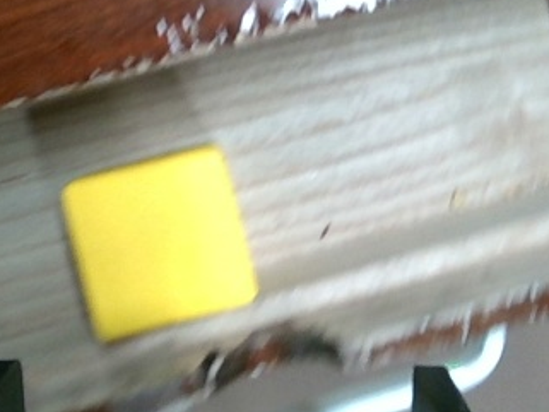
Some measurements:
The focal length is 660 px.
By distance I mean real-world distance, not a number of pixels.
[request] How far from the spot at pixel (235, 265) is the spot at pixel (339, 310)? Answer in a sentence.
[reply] Measured in 3D, the distance from the spot at pixel (339, 310) to the spot at pixel (235, 265) is 3.9 centimeters.
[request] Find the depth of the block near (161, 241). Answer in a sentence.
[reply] Measured from the camera, the block near (161, 241) is 20.3 centimeters away.
